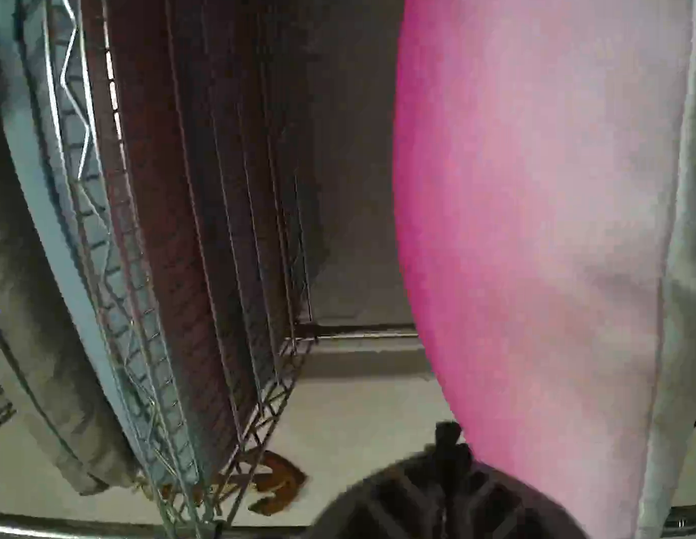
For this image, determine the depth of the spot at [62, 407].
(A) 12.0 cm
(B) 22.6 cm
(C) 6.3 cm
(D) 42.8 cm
D
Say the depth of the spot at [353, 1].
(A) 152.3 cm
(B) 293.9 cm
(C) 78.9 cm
C
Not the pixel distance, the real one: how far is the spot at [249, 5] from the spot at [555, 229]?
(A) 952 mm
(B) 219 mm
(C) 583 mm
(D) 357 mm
C
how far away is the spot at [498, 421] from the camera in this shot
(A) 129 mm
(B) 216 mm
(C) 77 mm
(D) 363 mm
B
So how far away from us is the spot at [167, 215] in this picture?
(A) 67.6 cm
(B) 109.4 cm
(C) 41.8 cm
C
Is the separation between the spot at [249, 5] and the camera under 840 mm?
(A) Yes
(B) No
A
